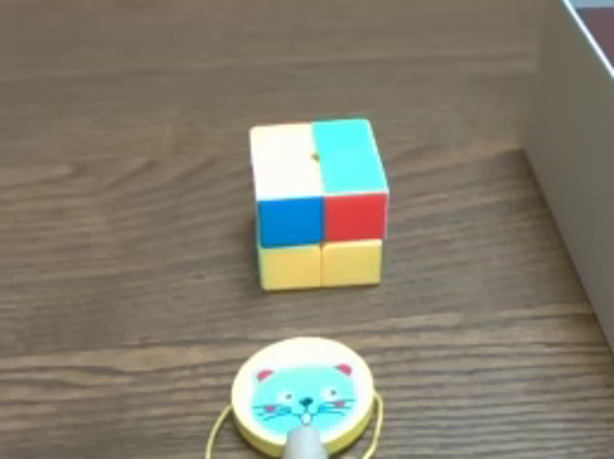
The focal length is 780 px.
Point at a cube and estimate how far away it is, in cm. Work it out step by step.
Pixel: (318, 173)
Edge pixels: (316, 123), (327, 286)
Size in pixels = √((327 − 316)² + (286 − 123)²) = 163 px
True size ≈ 6.6 cm
Distance from the camera = focal length × true size ÷ size in pixels = 780 × 6.6 ÷ 163 = 31.6 cm
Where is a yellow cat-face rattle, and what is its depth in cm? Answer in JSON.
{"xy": [304, 407], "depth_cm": 26.6}
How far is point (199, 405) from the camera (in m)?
0.277
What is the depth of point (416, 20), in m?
0.505
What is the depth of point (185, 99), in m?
0.426
